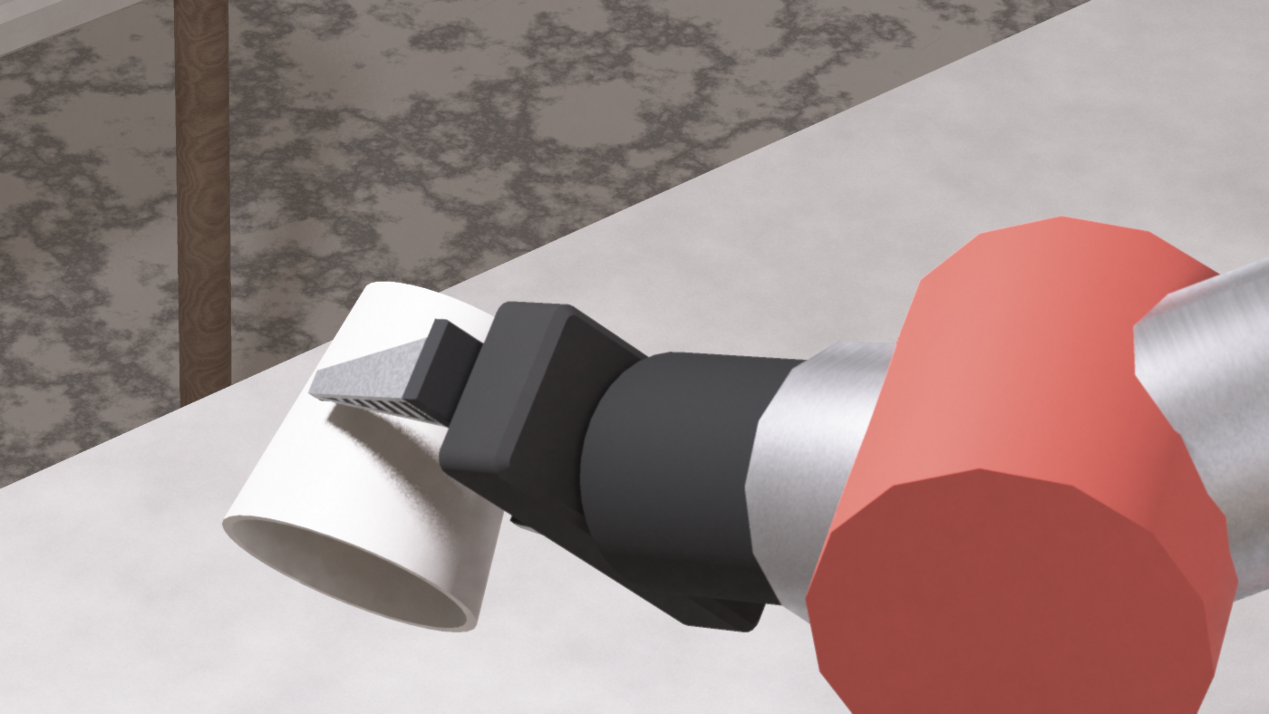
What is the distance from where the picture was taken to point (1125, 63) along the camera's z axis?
238.2 cm

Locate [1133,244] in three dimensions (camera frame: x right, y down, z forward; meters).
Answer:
(0.124, -0.028, 1.411)

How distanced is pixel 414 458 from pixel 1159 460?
0.922 feet

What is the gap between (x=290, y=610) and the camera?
81.48 inches

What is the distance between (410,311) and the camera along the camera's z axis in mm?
1582

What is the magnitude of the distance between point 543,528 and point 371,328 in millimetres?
102

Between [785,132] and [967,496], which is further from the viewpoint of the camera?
[785,132]

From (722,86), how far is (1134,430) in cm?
222.8

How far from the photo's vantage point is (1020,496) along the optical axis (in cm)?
133.6

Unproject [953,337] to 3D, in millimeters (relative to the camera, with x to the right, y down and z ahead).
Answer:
(78, -5, 1390)

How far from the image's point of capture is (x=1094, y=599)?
1348 mm

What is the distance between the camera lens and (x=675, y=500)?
4.796ft

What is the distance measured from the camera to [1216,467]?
53.71 inches

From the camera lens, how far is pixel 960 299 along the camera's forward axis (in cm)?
140.4

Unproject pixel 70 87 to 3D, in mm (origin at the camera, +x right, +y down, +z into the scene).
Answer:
(-354, -169, 3548)

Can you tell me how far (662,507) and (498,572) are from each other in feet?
2.065

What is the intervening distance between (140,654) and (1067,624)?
0.748 metres

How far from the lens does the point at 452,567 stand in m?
1.565

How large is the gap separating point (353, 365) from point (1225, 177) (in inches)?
32.98

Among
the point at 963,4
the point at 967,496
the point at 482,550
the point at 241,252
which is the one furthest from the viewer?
the point at 963,4

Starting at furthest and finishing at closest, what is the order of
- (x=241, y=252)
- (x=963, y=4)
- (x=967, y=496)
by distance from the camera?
1. (x=963, y=4)
2. (x=241, y=252)
3. (x=967, y=496)

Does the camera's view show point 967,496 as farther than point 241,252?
No

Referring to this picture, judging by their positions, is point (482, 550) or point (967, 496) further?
point (482, 550)
